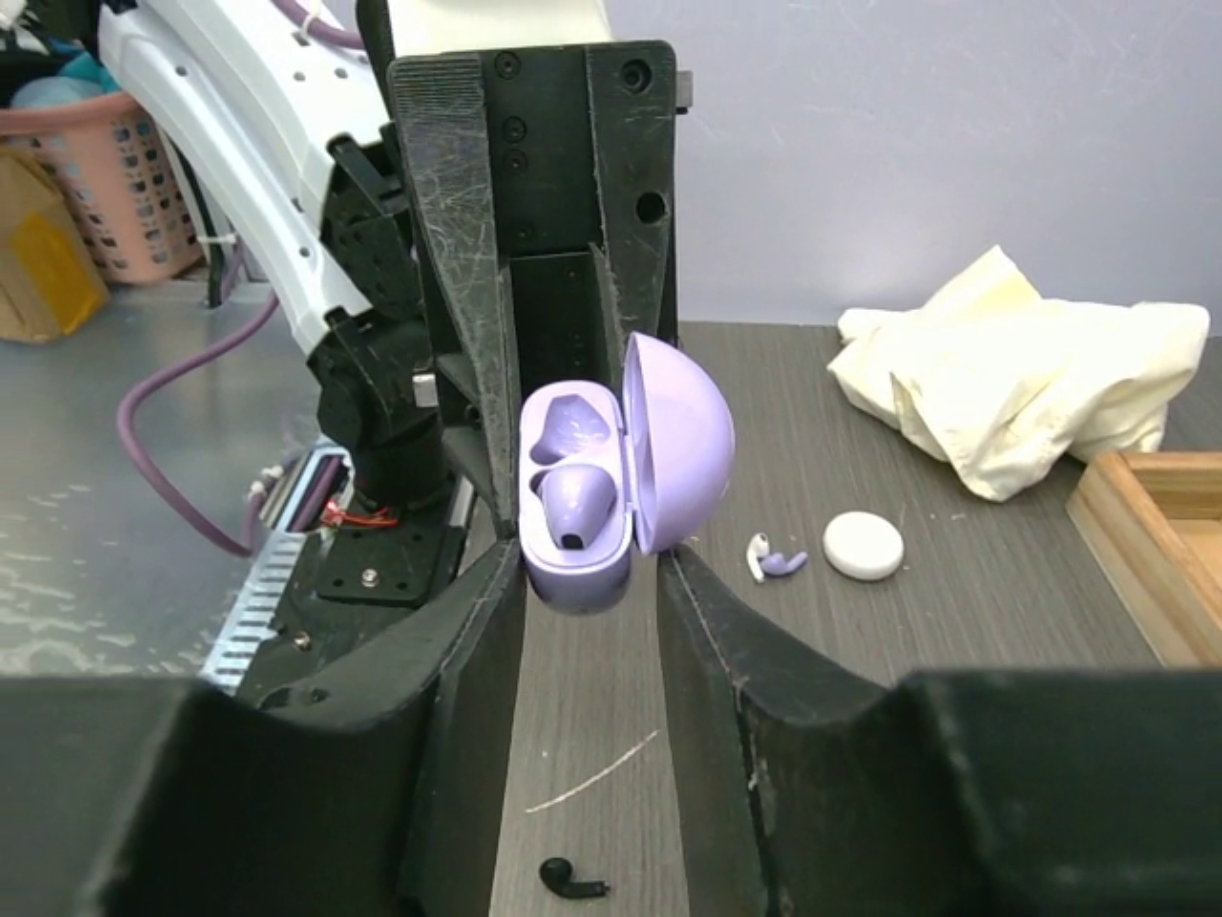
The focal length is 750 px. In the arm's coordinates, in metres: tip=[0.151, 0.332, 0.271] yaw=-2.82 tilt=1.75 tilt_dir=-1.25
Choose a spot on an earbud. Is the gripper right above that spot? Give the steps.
Earbud: at (558, 870)
Spot straight below the gripper: (589, 556)
Gap right in the image ≈ -0.007 m
Gap up in the image ≈ 0.038 m, ignoring height (the point only appears below the landing spot because of the viewpoint)
Image right, in the arm's axes = (cos(yaw), sin(yaw)) = (cos(-2.82), sin(-2.82)) = (-0.949, -0.316)
Image up, in the arm's axes = (-sin(yaw), cos(yaw)) = (0.316, -0.949)
Move = gap right × image right + gap up × image up = -0.007 × (-0.949, -0.316) + 0.038 × (0.316, -0.949) = (0.019, -0.034) m
Goal = tip + move = (0.151, 0.332) + (0.019, -0.034) = (0.170, 0.298) m
Distance to move = √(0.019² + (-0.034)²) = 0.039 m
Lined up (within 0.02 m)? 0.039 ≥ 0.02, so no
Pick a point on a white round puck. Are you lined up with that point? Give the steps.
White round puck: at (863, 545)
Spot straight below the gripper: (589, 556)
Gap right in the image ≈ 0.176 m
Gap up in the image ≈ 0.224 m
Image right, in the arm's axes = (cos(yaw), sin(yaw)) = (cos(-2.82), sin(-2.82)) = (-0.949, -0.316)
Image up, in the arm's axes = (-sin(yaw), cos(yaw)) = (0.316, -0.949)
Move = gap right × image right + gap up × image up = 0.176 × (-0.949, -0.316) + 0.224 × (0.316, -0.949) = (-0.096, -0.268) m
Goal = tip + move = (0.151, 0.332) + (-0.096, -0.268) = (0.055, 0.064) m
Distance to move = √((-0.096)² + (-0.268)²) = 0.285 m
Lined up (within 0.02 m)? 0.285 ≥ 0.02, so no
